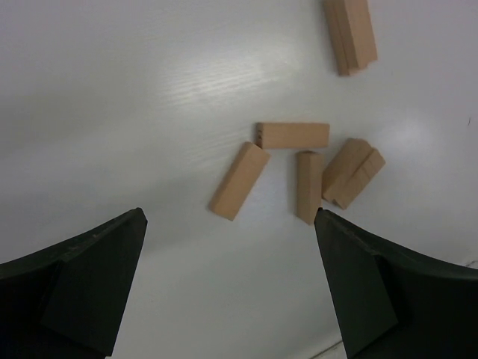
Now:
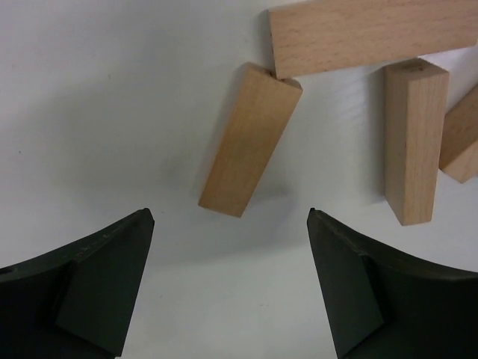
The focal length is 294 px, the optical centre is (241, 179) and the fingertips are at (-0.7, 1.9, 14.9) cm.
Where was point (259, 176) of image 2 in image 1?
[246, 197]
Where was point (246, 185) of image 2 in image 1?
[239, 200]
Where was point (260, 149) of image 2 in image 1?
[249, 180]
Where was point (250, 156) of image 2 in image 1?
[244, 184]
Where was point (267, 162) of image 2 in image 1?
[251, 189]
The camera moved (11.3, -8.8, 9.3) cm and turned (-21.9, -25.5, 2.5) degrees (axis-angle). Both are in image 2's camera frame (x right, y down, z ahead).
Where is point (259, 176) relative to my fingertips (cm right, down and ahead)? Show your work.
Same point in image 1: (246, 197)
Lens distortion: small
Without the rotation = (246, 197) rotated by (21.9, 25.5, -2.5) degrees = (392, 71)
Disparity in x = 392 − 259 = 133 px
Pixels from centre = 392 − 241 = 151 px
Depth = (focal length × move right − pixels from centre × move ahead) ÷ disparity = (294 × 11.3 − 151 × 9.3) ÷ 133 = (3322.2 − 1404.3) ÷ 133 = 1917.9 ÷ 133 = 14.4 cm
Right of the camera = (x − centre x) × depth ÷ focal length = (259 − 241) × 14.4 ÷ 294 = 0.9 cm
Down from the camera = (y − centre y) × depth ÷ focal length = (176 − 179) × 14.4 ÷ 294 = -0.1 cm
Offset = (right, down, depth) − fingertips = (0.9, -0.1, 14.4) − (-0.7, 1.9, 14.9) = (1.6, -2.0, -0.5) cm
Would closing now pinch that exact spot? maybe
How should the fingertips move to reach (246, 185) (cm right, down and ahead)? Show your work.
Same point in image 1: (239, 200)
Lens distortion: small
Without the rotation = (239, 200) rotated by (21.9, 25.5, -2.5) degrees = (383, 75)
Disparity in x = 383 − 246 = 137 px
Pixels from centre = 383 − 241 = 142 px
Depth = (focal length × move right − pixels from centre × move ahead) ÷ disparity = (294 × 11.3 − 142 × 9.3) ÷ 137 = (3322.2 − 1320.6) ÷ 137 = 2001.6 ÷ 137 = 14.6 cm
Right of the camera = (x − centre x) × depth ÷ focal length = (246 − 241) × 14.6 ÷ 294 = 0.2 cm
Down from the camera = (y − centre y) × depth ÷ focal length = (185 − 179) × 14.6 ÷ 294 = 0.3 cm
Offset = (right, down, depth) − fingertips = (0.2, 0.3, 14.6) − (-0.7, 1.9, 14.9) = (0.9, -1.6, -0.3) cm
Would closing now pinch that exact spot? maybe
